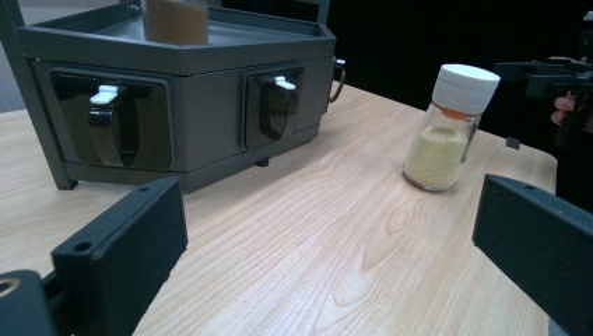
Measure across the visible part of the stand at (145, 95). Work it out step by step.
Physical size ~ 32.3 cm
Edges: (23, 95), (329, 95)
Size in pixels = 329 - 23 = 306 px
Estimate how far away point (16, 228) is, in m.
0.25
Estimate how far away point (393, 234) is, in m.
0.31
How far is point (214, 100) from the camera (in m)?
0.29
